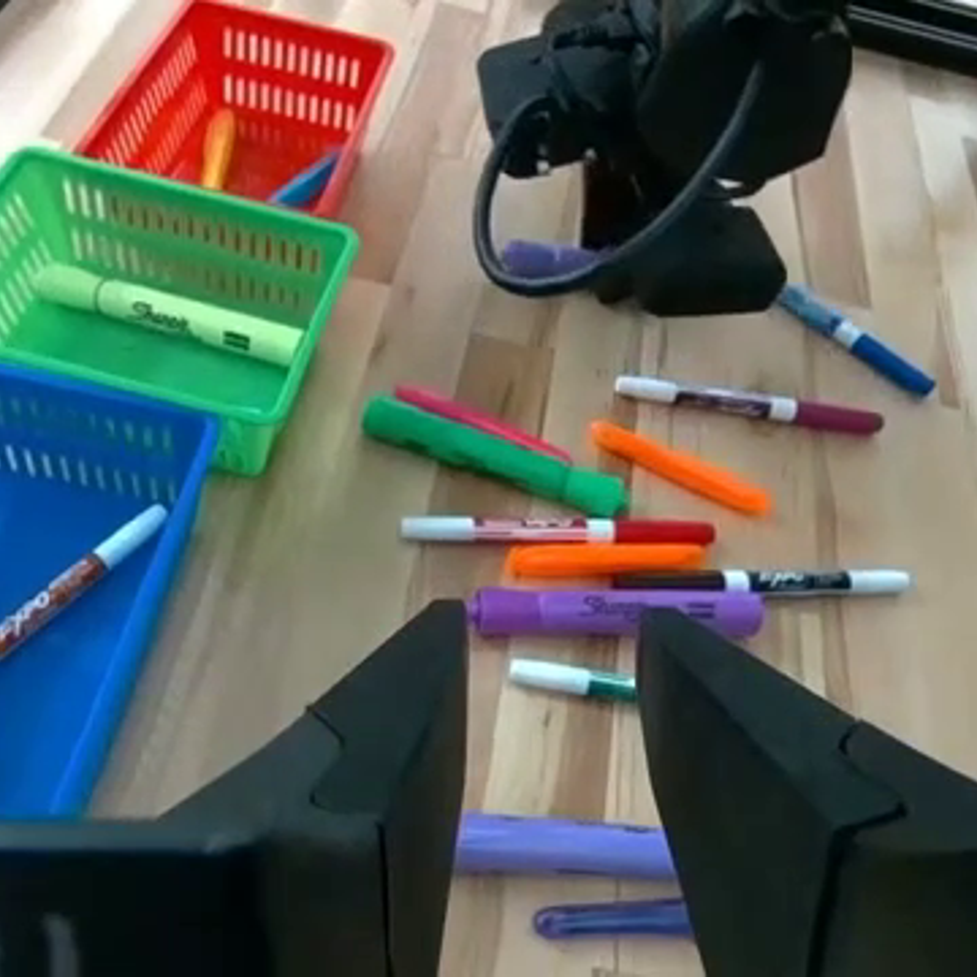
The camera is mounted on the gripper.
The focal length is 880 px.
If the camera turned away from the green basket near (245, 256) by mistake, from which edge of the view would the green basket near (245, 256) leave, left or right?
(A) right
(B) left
(B)
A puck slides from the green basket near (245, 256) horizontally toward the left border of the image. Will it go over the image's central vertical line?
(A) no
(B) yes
(A)
